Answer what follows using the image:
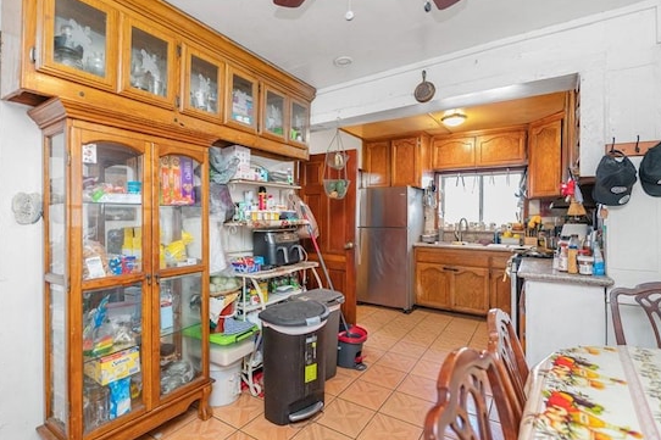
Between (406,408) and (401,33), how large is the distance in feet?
8.14

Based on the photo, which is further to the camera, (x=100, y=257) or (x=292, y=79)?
(x=292, y=79)

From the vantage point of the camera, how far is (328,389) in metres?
2.53

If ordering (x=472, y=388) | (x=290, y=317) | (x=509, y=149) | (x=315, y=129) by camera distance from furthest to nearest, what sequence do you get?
1. (x=509, y=149)
2. (x=315, y=129)
3. (x=290, y=317)
4. (x=472, y=388)

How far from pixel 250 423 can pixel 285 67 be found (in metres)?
2.57

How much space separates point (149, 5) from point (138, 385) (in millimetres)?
2093

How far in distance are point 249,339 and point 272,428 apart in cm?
58

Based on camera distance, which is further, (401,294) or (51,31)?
(401,294)

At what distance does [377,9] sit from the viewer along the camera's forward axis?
1887 mm

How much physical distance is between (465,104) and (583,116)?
0.75 m

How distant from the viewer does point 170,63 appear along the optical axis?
6.38 feet

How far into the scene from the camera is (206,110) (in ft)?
7.19

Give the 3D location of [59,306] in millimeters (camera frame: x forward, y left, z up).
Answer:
(1691, 1385, -439)

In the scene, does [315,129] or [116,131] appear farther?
[315,129]

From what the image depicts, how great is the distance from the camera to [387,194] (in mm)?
4420

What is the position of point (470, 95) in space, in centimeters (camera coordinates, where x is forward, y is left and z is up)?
(235, -99, 88)

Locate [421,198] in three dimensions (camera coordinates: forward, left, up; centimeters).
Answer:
(472, -128, 32)

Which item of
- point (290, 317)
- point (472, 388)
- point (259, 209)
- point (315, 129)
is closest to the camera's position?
point (472, 388)

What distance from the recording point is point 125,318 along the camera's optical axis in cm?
185

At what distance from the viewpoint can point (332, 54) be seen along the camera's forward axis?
242 cm

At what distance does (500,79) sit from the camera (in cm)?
222

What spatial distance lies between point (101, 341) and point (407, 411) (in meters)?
1.89

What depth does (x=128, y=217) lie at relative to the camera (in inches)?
73.9
